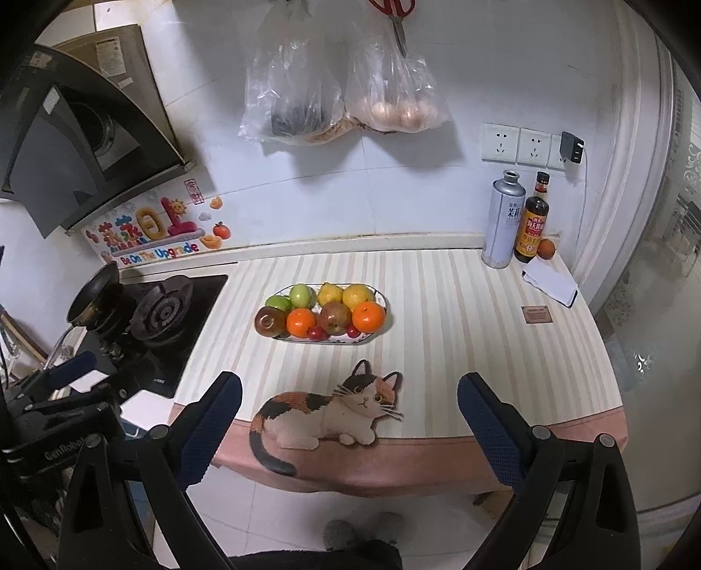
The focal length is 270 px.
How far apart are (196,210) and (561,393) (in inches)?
39.72

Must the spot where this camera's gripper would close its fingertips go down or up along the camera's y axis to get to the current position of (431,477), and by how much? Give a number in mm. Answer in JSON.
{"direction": "down", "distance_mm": 247}

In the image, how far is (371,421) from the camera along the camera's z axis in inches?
16.95

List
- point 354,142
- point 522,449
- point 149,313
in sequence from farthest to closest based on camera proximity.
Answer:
point 149,313, point 354,142, point 522,449

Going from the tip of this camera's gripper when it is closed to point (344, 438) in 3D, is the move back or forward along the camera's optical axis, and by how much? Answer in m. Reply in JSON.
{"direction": "forward", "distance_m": 0.287}

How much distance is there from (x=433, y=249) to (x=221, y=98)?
0.653 m

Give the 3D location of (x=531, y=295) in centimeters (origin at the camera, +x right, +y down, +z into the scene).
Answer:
(43.6, -0.5, 54.1)

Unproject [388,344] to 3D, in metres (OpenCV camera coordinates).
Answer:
(0.078, 0.093, 0.529)

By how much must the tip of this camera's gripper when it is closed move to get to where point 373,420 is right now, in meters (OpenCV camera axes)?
(0.042, 0.173, 0.302)

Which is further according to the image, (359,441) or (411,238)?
(411,238)

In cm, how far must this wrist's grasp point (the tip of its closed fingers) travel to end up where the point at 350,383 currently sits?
37.8

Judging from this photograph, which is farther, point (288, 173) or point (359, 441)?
point (288, 173)

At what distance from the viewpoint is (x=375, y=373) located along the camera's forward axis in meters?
0.492

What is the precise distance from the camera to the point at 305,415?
454 millimetres

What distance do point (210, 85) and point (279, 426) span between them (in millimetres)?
727

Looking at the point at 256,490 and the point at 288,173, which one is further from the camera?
the point at 256,490

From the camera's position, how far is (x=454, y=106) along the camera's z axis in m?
0.419

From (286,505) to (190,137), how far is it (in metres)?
1.397

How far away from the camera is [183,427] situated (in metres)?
0.071

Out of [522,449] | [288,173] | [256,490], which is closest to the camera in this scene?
[522,449]

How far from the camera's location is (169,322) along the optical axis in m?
0.638

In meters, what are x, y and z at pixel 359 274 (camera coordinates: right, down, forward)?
(0.028, -0.058, 0.675)

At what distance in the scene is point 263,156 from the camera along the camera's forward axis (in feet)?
1.801

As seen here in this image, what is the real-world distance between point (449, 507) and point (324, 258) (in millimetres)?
1105

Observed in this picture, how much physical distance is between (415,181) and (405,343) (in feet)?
1.195

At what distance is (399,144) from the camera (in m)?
0.507

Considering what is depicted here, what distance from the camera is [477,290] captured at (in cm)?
57.9
